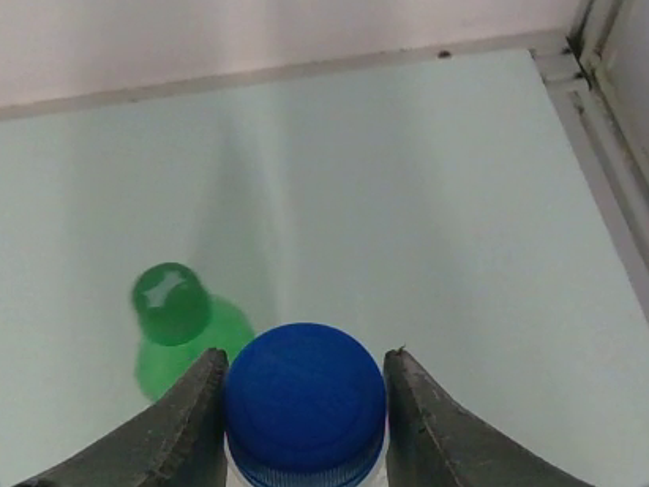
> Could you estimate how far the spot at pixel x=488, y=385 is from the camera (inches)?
In camera coordinates, the spot at pixel x=488, y=385 has a depth of 16.3 inches.
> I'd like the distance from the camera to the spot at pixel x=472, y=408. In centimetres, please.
The distance between the lens and the spot at pixel x=472, y=408 is 40.7 centimetres.
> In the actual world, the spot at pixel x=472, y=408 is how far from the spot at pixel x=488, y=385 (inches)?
The distance separating the spot at pixel x=472, y=408 and the spot at pixel x=488, y=385 is roughly 0.7 inches.
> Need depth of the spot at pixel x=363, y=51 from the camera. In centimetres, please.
From where the picture was taken, the spot at pixel x=363, y=51 is about 58.2 centimetres away.
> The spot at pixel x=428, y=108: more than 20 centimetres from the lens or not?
Yes
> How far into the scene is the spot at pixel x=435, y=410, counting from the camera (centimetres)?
From the lens, the spot at pixel x=435, y=410 is about 10.5 centimetres away.
